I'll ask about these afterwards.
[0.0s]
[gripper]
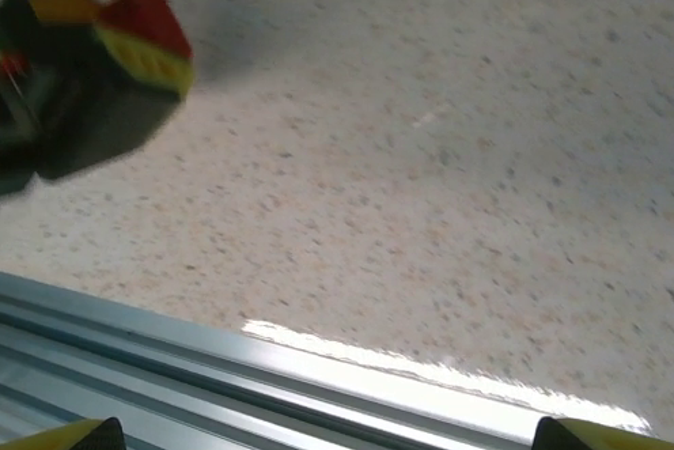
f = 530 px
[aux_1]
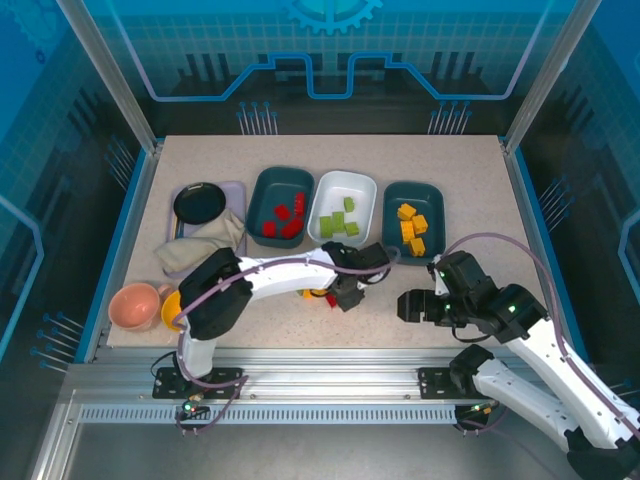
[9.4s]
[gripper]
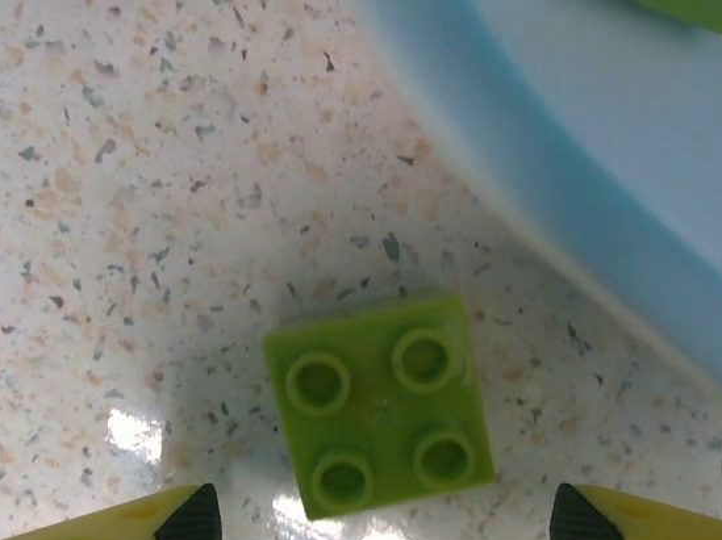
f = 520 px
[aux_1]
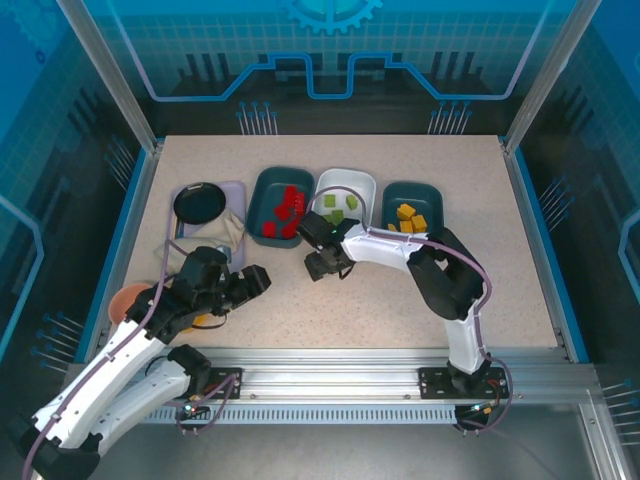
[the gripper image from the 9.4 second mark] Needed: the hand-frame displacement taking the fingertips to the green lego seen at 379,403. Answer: Reaching the green lego seen at 379,403 means the fingers travel 0.001 m to the left, 0.025 m up and 0.002 m back.
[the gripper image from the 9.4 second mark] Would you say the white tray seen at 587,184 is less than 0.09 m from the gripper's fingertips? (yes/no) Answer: Yes
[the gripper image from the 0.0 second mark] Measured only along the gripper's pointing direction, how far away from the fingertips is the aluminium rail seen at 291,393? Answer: Looking down the gripper's axis, the fingertips are behind the aluminium rail seen at 291,393 by 0.147 m.
